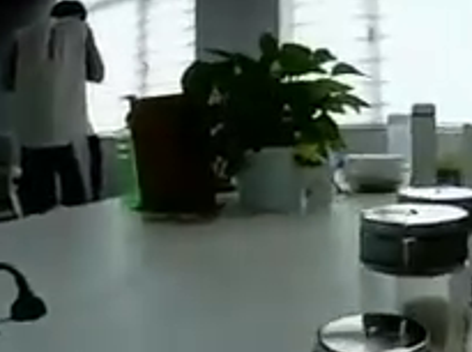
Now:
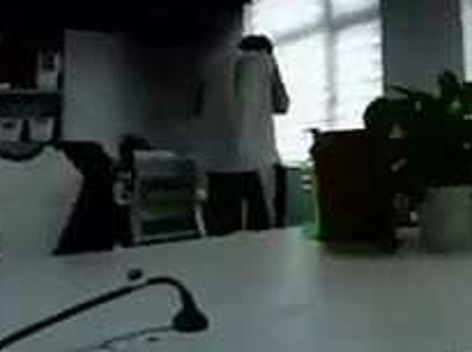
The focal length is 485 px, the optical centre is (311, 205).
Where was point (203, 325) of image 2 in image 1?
[42, 311]
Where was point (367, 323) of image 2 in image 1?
[207, 291]
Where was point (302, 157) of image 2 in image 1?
[117, 126]
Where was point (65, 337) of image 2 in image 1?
out of view
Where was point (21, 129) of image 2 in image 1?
out of view
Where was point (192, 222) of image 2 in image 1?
[7, 201]
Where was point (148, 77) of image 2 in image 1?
out of view
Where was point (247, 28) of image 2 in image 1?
out of view
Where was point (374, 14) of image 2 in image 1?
out of view
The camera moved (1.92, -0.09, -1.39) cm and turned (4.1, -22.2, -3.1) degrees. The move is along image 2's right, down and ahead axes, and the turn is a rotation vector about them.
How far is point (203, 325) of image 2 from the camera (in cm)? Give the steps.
In image 1: (42, 311)
Lens distortion: too large to triangulate
Depth by eye ≈ 49.2 cm
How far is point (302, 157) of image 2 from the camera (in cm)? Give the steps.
In image 1: (117, 126)
Lens distortion: too large to triangulate
Depth by eye ≈ 399.6 cm
